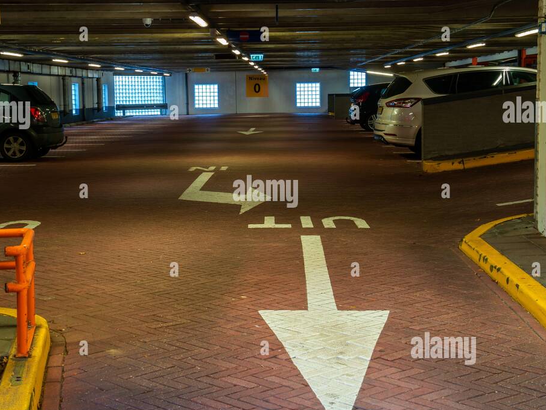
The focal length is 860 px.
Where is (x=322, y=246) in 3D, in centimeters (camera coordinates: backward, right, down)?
(-1033, 60, 50)

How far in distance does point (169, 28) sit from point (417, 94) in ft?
29.9

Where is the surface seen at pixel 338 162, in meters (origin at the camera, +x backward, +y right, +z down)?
(-21.69, 1.65, -1.08)

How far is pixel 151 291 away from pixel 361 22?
60.0ft

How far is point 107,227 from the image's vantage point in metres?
11.8

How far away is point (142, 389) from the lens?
5403 mm

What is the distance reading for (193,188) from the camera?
16308 mm

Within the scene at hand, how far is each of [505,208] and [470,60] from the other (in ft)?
140

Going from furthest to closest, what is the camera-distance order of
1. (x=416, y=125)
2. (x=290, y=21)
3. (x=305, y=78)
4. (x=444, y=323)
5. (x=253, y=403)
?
(x=305, y=78)
(x=290, y=21)
(x=416, y=125)
(x=444, y=323)
(x=253, y=403)

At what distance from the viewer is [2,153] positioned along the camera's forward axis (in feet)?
74.3

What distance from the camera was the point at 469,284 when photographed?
8278 millimetres

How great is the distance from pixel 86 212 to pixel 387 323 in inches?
295

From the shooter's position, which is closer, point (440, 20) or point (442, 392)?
point (442, 392)

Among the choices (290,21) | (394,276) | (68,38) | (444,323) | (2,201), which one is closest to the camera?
(444,323)

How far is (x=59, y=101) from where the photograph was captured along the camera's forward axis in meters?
49.6

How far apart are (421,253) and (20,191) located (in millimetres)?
8994

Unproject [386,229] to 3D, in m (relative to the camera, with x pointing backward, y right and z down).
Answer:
(-11.56, 1.53, 0.33)

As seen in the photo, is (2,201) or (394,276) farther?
(2,201)

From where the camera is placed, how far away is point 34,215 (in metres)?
13.0

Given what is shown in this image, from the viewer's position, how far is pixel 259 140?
30714mm

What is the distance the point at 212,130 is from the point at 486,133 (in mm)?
22003

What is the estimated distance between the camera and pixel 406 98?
2080cm

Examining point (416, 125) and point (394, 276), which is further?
point (416, 125)
